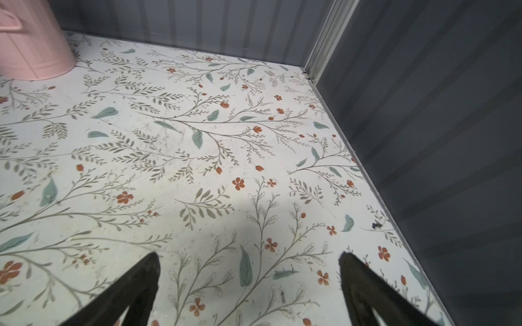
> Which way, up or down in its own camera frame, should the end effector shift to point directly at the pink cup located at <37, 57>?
up
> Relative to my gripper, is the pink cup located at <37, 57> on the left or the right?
left
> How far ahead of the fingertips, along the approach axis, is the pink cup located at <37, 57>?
0.221 m
